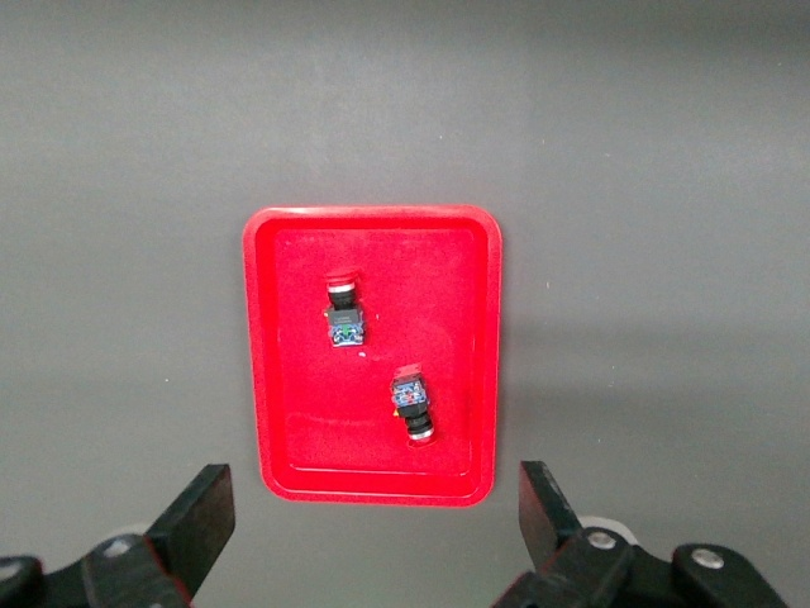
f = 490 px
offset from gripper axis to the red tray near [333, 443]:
left by 7.9 centimeters, down by 13.1 centimeters
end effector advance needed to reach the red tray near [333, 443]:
40.1 centimeters
